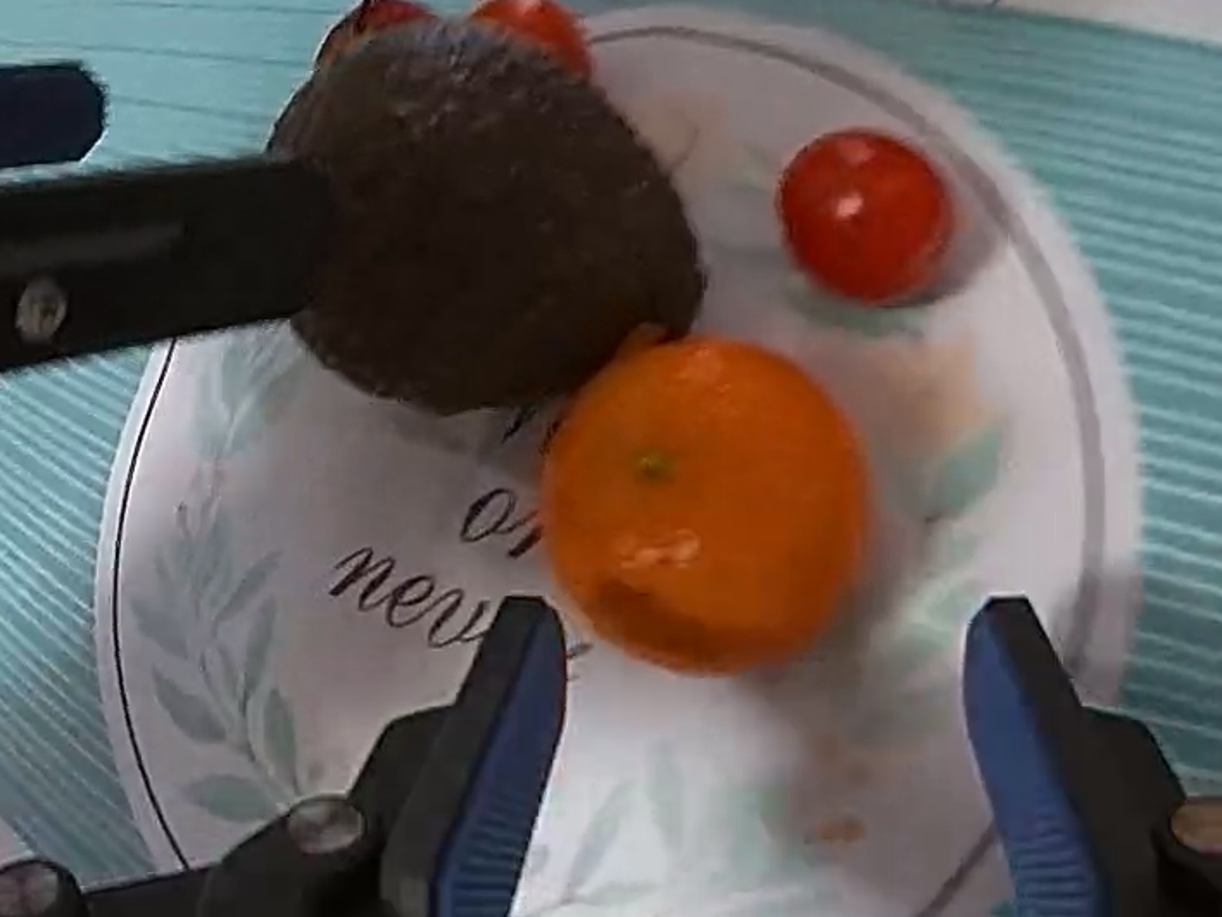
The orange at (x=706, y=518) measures 4.3 centimeters across.
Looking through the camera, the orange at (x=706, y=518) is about 12.7 centimeters away.
